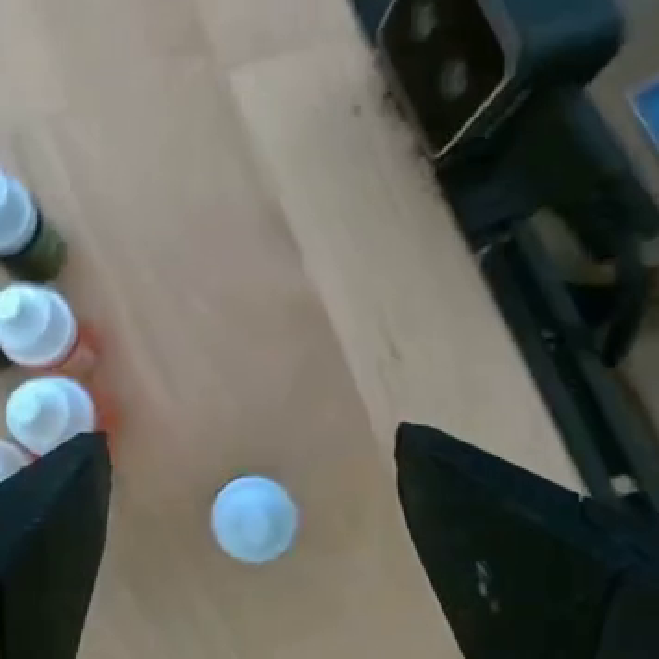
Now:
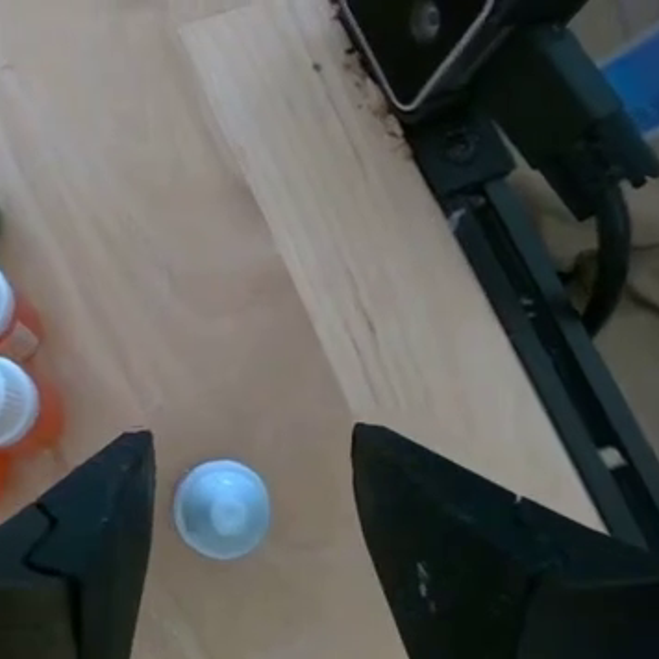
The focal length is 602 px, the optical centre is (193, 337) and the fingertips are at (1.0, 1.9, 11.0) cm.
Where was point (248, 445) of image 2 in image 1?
[281, 460]
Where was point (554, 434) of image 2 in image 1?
[567, 459]
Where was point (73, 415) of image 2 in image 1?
[124, 428]
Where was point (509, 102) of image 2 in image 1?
[531, 155]
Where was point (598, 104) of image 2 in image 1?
[609, 163]
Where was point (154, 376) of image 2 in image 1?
[197, 394]
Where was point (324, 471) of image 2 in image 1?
[353, 481]
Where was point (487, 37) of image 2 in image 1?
[508, 100]
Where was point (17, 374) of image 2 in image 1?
[79, 395]
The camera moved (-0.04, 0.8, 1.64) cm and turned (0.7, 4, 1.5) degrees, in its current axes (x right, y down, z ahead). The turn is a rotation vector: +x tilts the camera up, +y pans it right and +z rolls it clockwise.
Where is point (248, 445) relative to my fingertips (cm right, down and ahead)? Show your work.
Same point in image 1: (281, 460)
Lens distortion: small
With the camera's turn undone = (281, 460) rotated by (-0.7, -4, -1.5) degrees = (242, 465)
Disparity in y = 465 - 445 = 20 px
Pixels from centre = 465 - 337 = 128 px
Depth = (focal length * move down - pixels from centre * move ahead) / disparity = (602 * 0.8 - 128 * 1.64) / 20 = (481.6 - 209.92) / 20 = 271.68 / 20 = 13.6 cm
Right of the camera = (x - centre x) * depth / focal length = (248 - 193) * 13.6 / 602 = 1.2 cm
Down from the camera = (y - centre y) * depth / focal length = (445 - 337) * 13.6 / 602 = 2.4 cm
From the fingertips = (right, down, depth) - fingertips = (1.2, 2.4, 13.6) - (1.0, 1.9, 11.0) = (0.2, 0.5, 2.6) cm
Is that point where the fingertips would close? no
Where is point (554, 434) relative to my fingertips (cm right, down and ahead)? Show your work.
Same point in image 1: (567, 459)
Lens distortion: small
With the camera's turn undone = (567, 459) rotated by (-0.7, -4, -1.5) degrees = (515, 453)
Disparity in x = 515 - 554 = -39 px
Pixels from centre = 515 - 193 = 322 px
Depth = (focal length * move right - pixels from centre * move ahead) / disparity = (602 * (-0.04) - 322 * 1.64) / (-39) = (-24.08 - 528.08) / (-39) = -552.16 / (-39) = 14.2 cm
Right of the camera = (x - centre x) * depth / focal length = (554 - 193) * 14.2 / 602 = 8.5 cm
Down from the camera = (y - centre y) * depth / focal length = (434 - 337) * 14.2 / 602 = 2.3 cm
From the fingertips = (right, down, depth) - fingertips = (8.5, 2.3, 14.2) - (1.0, 1.9, 11.0) = (7.5, 0.4, 3.2) cm
Is that point where the fingertips would close? no
